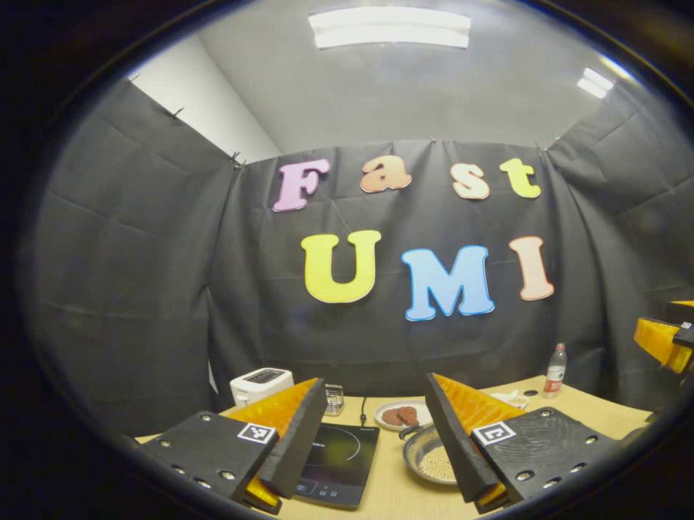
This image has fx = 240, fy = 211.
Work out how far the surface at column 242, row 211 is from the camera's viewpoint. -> Approx. 1162 millimetres
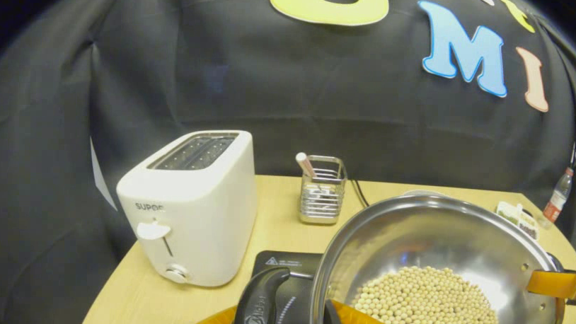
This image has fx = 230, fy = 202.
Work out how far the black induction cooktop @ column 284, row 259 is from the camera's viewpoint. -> Approx. 253 millimetres
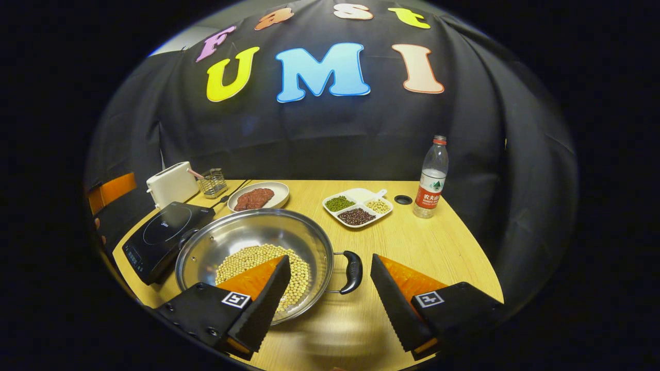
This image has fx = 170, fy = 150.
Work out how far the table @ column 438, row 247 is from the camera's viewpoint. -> Approx. 285 millimetres
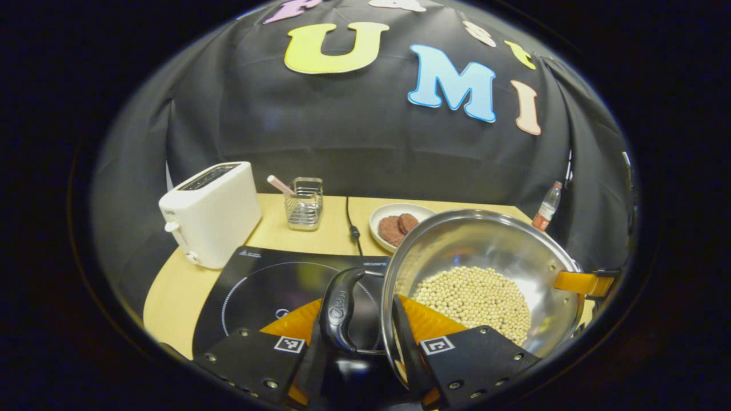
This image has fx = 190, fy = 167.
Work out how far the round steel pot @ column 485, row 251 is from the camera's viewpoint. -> Approx. 223 millimetres
